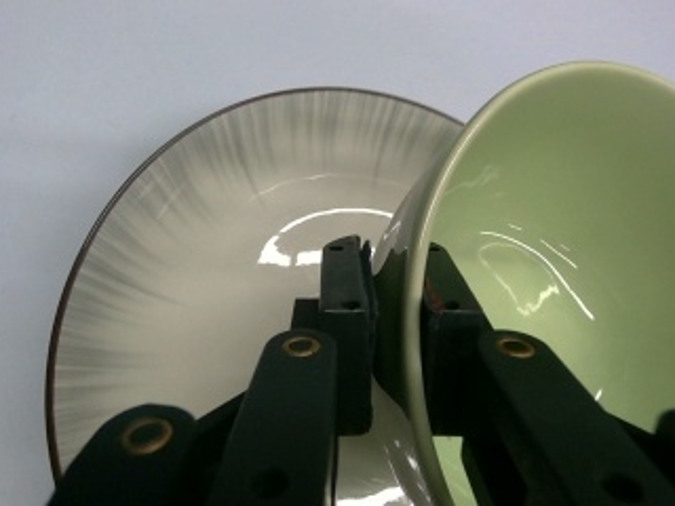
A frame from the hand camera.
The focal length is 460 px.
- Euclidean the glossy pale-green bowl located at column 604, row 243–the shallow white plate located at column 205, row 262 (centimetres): 13.1
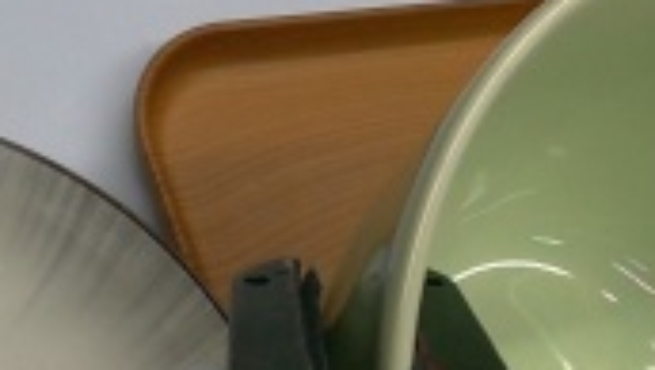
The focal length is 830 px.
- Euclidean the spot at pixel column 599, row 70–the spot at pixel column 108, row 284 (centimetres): 10.8
